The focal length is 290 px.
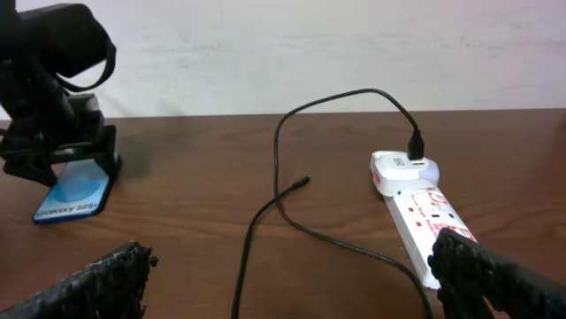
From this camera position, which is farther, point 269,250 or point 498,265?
point 269,250

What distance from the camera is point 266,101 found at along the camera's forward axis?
0.599 m

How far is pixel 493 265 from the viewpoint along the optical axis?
0.071 metres

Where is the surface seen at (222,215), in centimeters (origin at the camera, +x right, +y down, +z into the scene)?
(-7.2, 7.1, 35.5)

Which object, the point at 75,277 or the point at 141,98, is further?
the point at 141,98

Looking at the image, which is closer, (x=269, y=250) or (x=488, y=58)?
(x=269, y=250)

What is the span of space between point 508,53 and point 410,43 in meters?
0.189

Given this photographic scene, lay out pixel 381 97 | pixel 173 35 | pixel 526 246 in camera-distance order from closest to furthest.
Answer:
pixel 526 246 → pixel 173 35 → pixel 381 97

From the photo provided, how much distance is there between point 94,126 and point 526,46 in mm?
732

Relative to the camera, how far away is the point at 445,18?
50.9cm

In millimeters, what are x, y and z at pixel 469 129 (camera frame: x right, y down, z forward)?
(342, -52, 516)

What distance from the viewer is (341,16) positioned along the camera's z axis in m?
0.512

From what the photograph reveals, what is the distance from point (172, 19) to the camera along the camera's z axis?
0.523 metres

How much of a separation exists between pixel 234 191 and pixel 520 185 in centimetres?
38.4

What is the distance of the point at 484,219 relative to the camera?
1.087 feet

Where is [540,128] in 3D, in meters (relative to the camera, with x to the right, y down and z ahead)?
(0.465, -0.052, 0.508)

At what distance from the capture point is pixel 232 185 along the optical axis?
0.405 metres

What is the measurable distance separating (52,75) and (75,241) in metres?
0.186

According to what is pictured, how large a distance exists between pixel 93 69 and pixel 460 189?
68.0 centimetres

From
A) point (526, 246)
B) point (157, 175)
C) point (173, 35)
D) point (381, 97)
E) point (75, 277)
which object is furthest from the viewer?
point (381, 97)

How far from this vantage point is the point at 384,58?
54.7 centimetres

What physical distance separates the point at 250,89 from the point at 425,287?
18.08 inches

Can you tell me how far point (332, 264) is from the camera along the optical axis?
0.944ft
